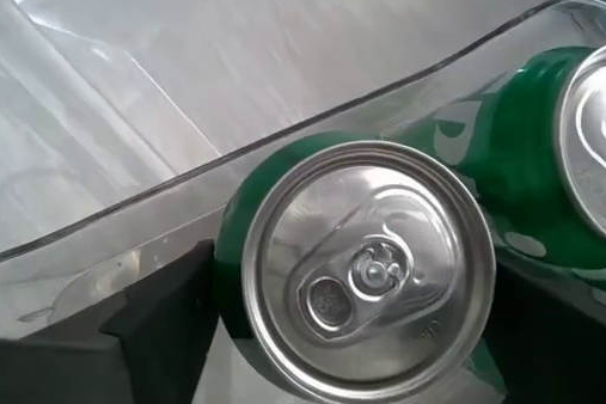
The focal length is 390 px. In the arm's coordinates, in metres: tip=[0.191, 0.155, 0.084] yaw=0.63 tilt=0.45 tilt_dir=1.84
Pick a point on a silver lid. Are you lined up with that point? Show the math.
Silver lid: pixel (368, 261)
Going straight down, the gripper lands at: (348, 256)
Gap right in the picture ≈ -0.002 m
Gap up in the picture ≈ 0.002 m
Picture right, in the arm's axes = (cos(yaw), sin(yaw)) = (cos(0.63), sin(0.63)) = (0.808, 0.589)
Picture up, in the arm's axes = (-sin(yaw), cos(yaw)) = (-0.589, 0.808)
Move = gap right * picture right + gap up * picture up = -0.002 * (0.808, 0.589) + 0.002 * (-0.589, 0.808) = (-0.003, 0.000) m
Target = tip + move = (0.191, 0.155) + (-0.003, 0.000) = (0.188, 0.155) m
Length of the move = sqrt((-0.003)^2 + 0.000^2) = 0.003 m
Lined up (within 0.02 m)? 0.003 < 0.02, so yes
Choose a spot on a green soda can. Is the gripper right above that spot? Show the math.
Green soda can: pixel (562, 140)
Going straight down, the gripper lands at: (348, 256)
Gap right in the picture ≈ 0.051 m
Gap up in the picture ≈ 0.031 m
Picture right, in the arm's axes = (cos(yaw), sin(yaw)) = (cos(0.63), sin(0.63)) = (0.808, 0.589)
Picture up, in the arm's axes = (-sin(yaw), cos(yaw)) = (-0.589, 0.808)
Move = gap right * picture right + gap up * picture up = 0.051 * (0.808, 0.589) + 0.031 * (-0.589, 0.808) = (0.023, 0.055) m
Target = tip + move = (0.191, 0.155) + (0.023, 0.055) = (0.214, 0.210) m
Length of the move = sqrt(0.023^2 + 0.055^2) = 0.060 m
Lined up (within 0.02 m)? 0.060 >= 0.02, so no
